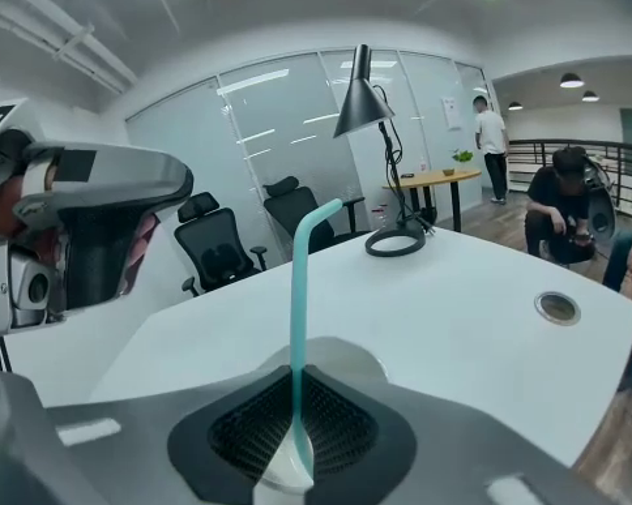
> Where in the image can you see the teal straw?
(300, 320)
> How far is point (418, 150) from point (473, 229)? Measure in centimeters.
roughly 115.9 cm
